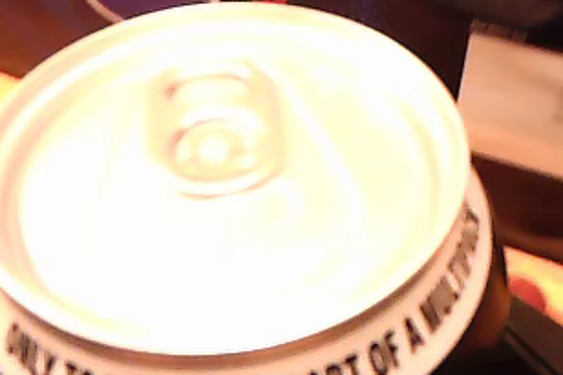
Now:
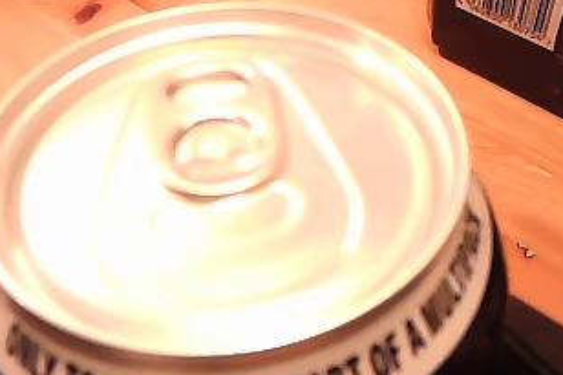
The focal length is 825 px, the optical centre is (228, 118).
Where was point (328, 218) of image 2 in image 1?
moved
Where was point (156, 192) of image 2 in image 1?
moved
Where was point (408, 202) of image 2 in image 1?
moved
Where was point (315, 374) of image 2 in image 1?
moved
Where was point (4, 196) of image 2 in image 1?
moved
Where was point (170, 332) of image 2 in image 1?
moved
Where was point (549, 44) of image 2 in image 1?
out of view
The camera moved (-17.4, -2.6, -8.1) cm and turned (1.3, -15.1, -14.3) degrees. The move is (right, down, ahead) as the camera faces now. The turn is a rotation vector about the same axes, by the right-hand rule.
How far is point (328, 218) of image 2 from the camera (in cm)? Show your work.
In image 1: it moved, so can't triangulate
Estimated depth ≈ 7.8 cm
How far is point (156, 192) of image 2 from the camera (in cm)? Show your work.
In image 1: it moved, so can't triangulate
Estimated depth ≈ 8.3 cm
